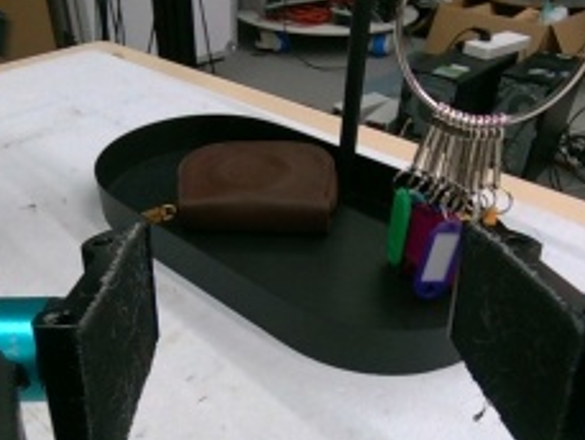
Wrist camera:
From the viewpoint of this photo, the brown pouch at (254,185) is 14 inches away.
The span of the brown pouch at (254,185) from edge to edge is 4 inches.
